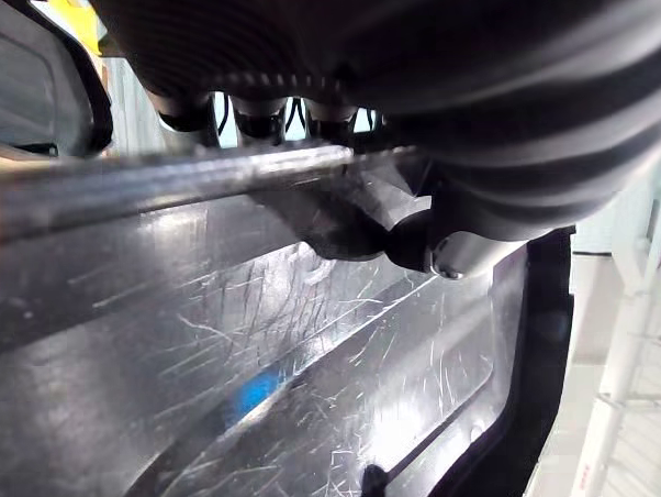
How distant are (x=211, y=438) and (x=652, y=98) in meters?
0.10

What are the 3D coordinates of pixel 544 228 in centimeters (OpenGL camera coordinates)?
(4.4, 0.4, -6.8)

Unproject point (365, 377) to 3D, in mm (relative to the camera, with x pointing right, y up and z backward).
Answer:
(12, -46, -115)

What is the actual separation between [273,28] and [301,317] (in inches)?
2.64

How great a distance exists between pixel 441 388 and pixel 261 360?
0.10 m

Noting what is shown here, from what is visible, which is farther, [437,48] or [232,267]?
[232,267]

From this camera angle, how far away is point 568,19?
1.42 inches

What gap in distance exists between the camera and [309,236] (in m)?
0.09

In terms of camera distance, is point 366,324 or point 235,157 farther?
point 366,324

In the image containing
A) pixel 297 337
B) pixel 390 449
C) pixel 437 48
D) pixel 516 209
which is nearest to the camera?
pixel 437 48

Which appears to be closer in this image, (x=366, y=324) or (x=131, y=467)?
(x=131, y=467)

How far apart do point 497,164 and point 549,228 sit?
0.091ft

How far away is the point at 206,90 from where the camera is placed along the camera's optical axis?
71 mm

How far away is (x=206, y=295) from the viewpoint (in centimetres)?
7.4

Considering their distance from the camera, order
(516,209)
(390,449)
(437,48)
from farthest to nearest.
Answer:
(390,449) > (516,209) > (437,48)

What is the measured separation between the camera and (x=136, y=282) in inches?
2.52

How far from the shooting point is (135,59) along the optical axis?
0.07 metres

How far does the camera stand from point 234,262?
0.08m

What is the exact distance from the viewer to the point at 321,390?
10.1 centimetres

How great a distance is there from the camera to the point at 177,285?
0.07 m

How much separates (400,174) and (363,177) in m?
0.01

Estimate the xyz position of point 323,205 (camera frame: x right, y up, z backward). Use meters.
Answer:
(-0.003, 0.012, -0.091)

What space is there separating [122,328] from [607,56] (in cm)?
8.6
